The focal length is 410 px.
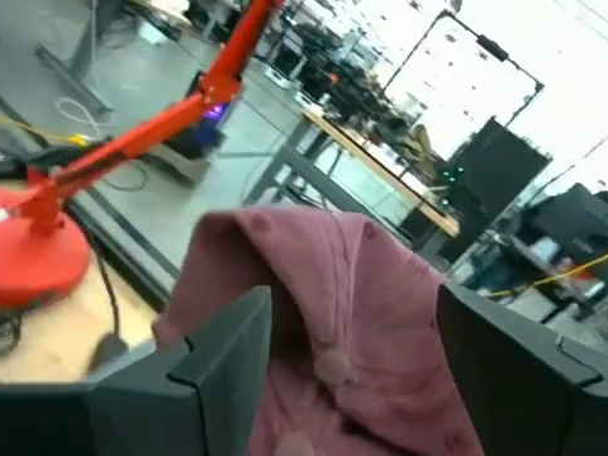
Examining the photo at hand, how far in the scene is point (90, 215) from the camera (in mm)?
510

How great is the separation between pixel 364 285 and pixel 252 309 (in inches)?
5.25

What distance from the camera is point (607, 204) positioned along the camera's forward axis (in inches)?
89.84

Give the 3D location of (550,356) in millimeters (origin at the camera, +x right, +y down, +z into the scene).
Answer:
(40, 21, 64)

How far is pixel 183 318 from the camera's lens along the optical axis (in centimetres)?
18.7

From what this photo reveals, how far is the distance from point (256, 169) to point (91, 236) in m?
3.064

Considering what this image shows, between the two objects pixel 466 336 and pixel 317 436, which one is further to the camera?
pixel 317 436

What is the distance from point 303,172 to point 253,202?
1.462 feet

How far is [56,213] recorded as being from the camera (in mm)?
416

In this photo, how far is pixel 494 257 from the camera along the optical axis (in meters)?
2.638

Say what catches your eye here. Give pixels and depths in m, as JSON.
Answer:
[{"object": "hat", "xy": [324, 316], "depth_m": 0.179}]

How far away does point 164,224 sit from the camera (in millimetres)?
2096

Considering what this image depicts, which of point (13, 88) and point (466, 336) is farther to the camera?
point (13, 88)

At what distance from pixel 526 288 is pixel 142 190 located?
2393 mm

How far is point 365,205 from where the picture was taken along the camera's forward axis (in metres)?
2.675

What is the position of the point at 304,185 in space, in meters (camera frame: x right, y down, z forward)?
(0.006, -0.297, 2.865)

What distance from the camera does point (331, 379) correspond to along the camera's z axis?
195mm

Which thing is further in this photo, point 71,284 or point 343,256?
point 71,284
